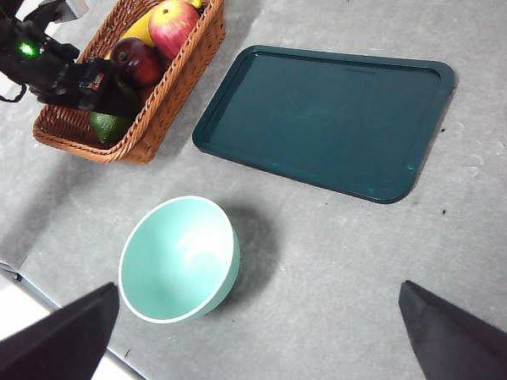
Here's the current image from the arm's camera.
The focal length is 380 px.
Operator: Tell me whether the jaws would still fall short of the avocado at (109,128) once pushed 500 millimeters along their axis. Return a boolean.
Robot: False
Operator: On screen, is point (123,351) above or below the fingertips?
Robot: Below.
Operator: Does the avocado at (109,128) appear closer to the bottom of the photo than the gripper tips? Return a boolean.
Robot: False.
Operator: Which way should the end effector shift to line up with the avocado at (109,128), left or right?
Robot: Left.
